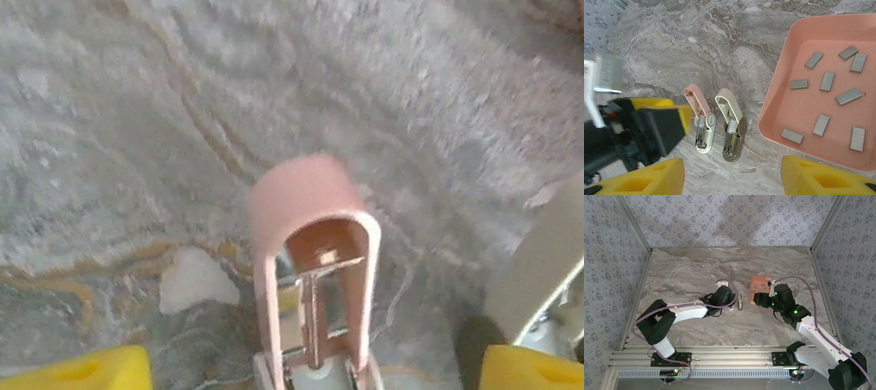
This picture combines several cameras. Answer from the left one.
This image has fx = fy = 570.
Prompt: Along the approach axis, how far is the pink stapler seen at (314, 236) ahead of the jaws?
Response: 2.0 centimetres

